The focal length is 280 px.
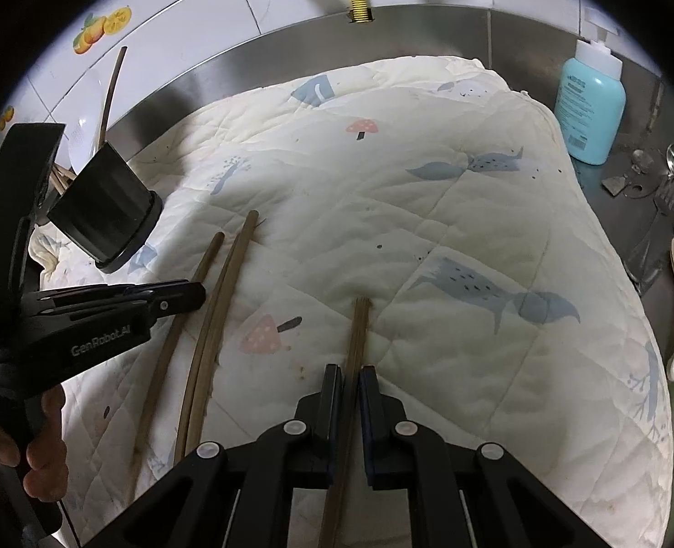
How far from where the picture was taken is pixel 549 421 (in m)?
0.085

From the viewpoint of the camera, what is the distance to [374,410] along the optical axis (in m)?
0.084

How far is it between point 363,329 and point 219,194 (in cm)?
19.1

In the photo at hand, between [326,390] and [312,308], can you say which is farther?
[312,308]

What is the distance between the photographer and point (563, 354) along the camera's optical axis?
0.099 meters

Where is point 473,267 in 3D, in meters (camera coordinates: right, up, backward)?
(0.071, 0.004, -0.135)

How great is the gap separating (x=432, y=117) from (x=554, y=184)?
0.123 meters

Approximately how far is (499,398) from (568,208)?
141mm

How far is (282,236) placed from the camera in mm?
183

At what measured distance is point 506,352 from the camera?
0.108 meters

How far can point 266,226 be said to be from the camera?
19.4 centimetres

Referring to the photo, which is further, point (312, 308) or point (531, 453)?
point (312, 308)

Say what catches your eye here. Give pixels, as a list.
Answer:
- blue pump bottle (590, 111)

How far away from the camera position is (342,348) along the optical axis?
130 mm

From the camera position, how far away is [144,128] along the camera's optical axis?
274mm

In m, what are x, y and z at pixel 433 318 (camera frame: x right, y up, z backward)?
(0.046, -0.021, -0.126)

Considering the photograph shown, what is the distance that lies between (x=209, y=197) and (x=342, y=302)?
0.596ft

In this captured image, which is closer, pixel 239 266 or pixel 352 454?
pixel 352 454
